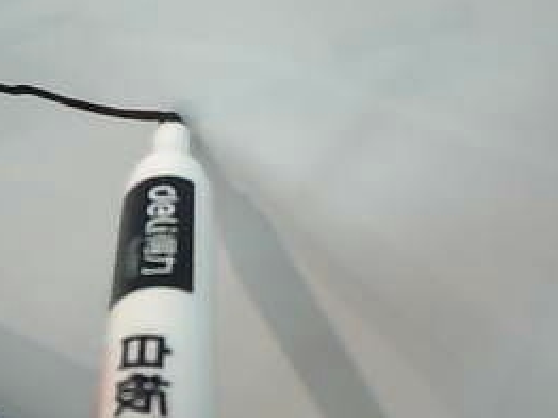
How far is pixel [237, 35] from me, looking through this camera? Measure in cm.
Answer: 15.9 centimeters.
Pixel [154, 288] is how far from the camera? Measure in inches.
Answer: 4.8 inches.
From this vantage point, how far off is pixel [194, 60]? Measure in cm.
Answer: 17.0 centimeters.
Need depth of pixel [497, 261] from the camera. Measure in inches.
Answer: 6.1 inches.
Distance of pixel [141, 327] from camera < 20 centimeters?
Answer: Yes.
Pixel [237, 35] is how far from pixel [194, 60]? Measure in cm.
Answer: 1.3 centimeters.
